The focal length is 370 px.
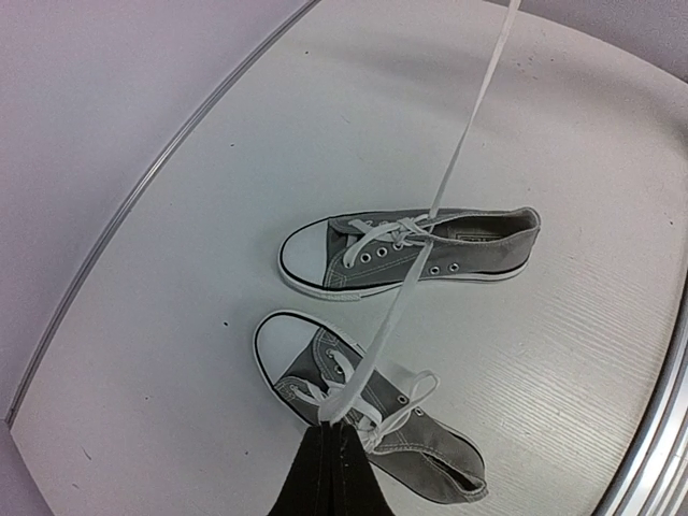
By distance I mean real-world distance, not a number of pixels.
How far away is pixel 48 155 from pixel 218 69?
1.064 ft

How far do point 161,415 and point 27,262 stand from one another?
329mm

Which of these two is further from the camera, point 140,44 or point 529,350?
point 140,44

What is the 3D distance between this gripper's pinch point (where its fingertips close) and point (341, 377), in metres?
0.204

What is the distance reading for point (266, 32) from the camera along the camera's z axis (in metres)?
0.614

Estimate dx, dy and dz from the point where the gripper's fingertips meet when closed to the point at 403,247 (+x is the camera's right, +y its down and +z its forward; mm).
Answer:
(67, -55, 259)

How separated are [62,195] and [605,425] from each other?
0.738 metres

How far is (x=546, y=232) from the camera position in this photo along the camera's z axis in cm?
34.3

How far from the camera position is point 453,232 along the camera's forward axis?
0.339 meters

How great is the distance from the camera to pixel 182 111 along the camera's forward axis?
0.557 metres

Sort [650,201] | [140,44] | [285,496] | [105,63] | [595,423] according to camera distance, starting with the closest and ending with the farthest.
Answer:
[285,496], [595,423], [650,201], [105,63], [140,44]

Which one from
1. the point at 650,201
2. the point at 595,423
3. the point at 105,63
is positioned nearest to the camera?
the point at 595,423

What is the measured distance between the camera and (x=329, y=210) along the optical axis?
415mm

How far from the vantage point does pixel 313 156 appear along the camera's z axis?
1.482 feet

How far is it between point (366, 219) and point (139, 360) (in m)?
0.328

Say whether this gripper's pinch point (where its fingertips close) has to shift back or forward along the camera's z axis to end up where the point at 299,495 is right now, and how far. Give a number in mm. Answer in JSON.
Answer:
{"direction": "back", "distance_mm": 33}

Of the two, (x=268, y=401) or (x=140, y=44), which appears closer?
(x=268, y=401)

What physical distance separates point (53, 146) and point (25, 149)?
0.144 feet

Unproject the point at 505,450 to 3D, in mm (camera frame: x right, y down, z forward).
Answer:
(157, 183, 276)

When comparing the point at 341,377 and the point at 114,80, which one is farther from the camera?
the point at 114,80

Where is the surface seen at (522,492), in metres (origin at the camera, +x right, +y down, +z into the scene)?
(0.174, 0.223, 0.256)

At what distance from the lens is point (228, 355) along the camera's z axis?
0.378m

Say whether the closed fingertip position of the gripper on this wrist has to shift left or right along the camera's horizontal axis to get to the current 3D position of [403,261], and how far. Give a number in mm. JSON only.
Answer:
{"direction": "right", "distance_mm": 67}

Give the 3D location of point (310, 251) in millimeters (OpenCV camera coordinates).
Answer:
(-27, 0, 400)

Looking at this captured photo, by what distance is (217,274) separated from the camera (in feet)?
1.377

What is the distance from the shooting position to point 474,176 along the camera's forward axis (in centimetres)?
38.8

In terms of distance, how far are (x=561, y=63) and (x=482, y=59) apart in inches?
4.94
